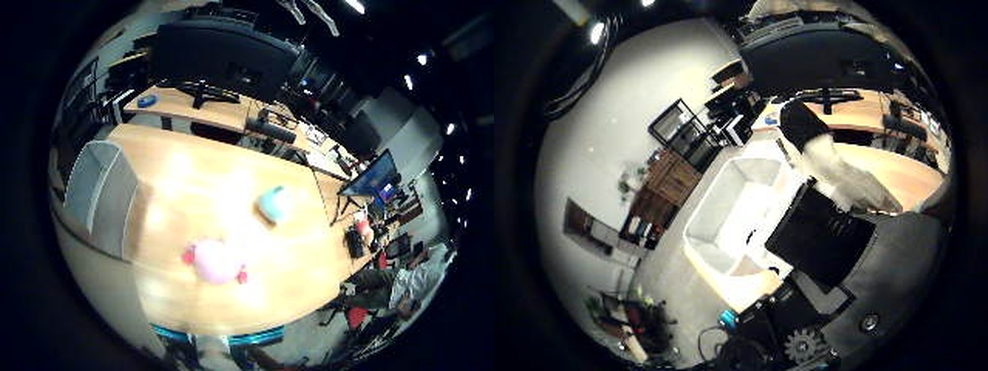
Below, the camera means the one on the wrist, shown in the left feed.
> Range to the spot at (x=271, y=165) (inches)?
23.2 inches
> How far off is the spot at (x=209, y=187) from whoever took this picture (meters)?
0.399 meters
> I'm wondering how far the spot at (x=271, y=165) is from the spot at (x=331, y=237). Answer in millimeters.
480 millimeters
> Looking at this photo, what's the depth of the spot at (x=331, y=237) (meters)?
0.468 meters
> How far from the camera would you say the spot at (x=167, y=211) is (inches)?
11.6 inches
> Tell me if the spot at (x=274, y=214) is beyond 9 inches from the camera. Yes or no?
yes
